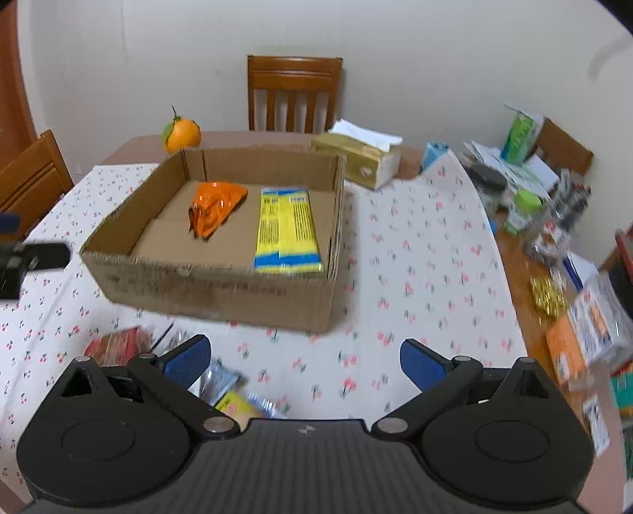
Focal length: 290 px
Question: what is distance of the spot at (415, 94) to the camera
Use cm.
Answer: 103.5 centimetres

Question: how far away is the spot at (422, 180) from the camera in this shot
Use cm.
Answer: 47.7 centimetres

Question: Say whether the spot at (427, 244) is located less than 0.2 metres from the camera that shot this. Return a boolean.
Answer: false

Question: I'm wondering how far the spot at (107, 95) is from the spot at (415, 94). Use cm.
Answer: 153.9 centimetres

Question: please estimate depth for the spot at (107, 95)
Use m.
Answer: 1.093 metres

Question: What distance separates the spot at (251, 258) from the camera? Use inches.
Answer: 12.8 inches

